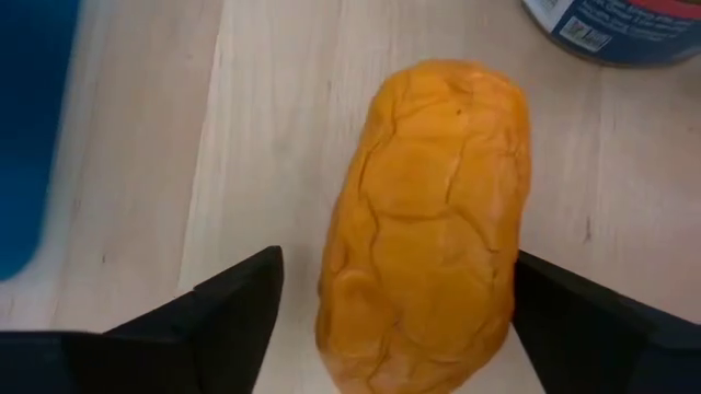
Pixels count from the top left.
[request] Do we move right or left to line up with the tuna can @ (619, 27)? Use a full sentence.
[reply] Compared with the jaws, the tuna can @ (619, 27) is off to the right.
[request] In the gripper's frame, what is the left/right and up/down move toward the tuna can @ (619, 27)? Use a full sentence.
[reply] Aligning the claw with the tuna can @ (619, 27) in the gripper's own frame takes 6.7 cm to the right and 6.8 cm up.
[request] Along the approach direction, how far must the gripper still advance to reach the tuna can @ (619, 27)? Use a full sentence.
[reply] Measured along the approach axis, the fingertips are short of the tuna can @ (619, 27) by 1.7 cm.
